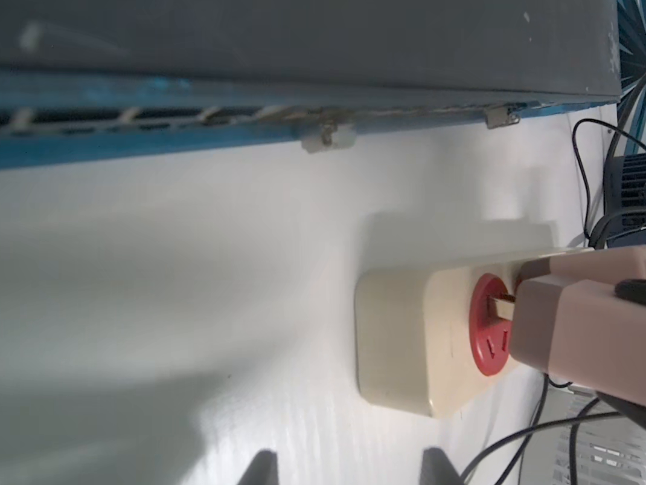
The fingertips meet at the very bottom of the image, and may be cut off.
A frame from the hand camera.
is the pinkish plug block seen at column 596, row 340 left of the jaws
no
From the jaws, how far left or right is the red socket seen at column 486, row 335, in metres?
right 0.052 m
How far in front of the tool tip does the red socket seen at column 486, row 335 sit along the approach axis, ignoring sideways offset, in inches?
about 2.3 in
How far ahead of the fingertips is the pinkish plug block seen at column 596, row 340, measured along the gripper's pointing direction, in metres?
about 0.031 m
